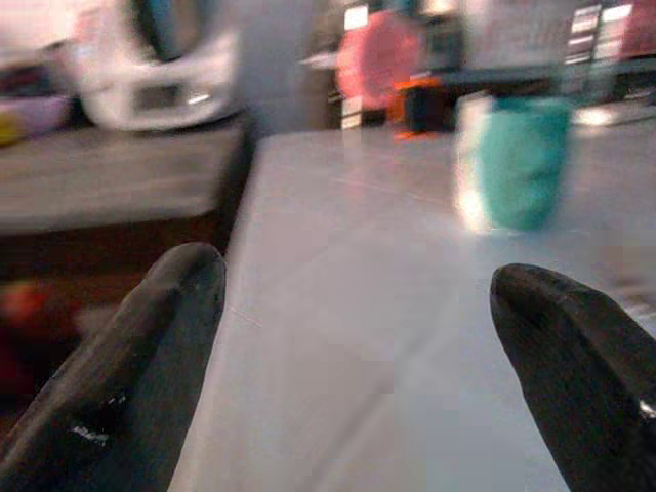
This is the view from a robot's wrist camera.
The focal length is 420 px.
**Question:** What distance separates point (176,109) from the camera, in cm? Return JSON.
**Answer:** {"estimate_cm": 77.7}

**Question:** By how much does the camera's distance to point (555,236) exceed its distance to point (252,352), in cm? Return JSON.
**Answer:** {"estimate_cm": 9.8}

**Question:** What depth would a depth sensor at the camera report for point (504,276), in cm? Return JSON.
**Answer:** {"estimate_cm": 9.8}

